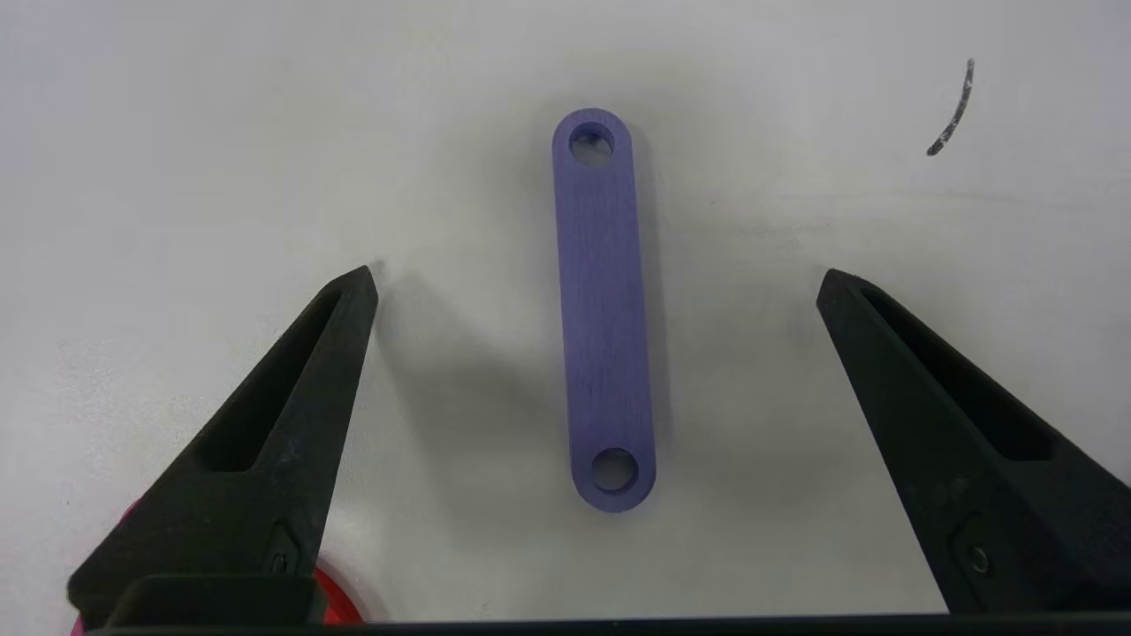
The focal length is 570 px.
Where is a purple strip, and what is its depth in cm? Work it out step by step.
Pixel: (604, 310)
Opposite edges: (591, 107), (616, 512)
Size in pixels = √((616 - 591)² + (512 - 107)²) = 406 px
True size ≈ 8.9 cm
Distance from the camera = focal length · true size / size in pixels = 570 · 8.9 / 406 = 12.5 cm
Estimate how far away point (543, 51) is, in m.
0.138
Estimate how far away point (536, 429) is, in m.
0.129
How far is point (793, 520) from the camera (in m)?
0.128
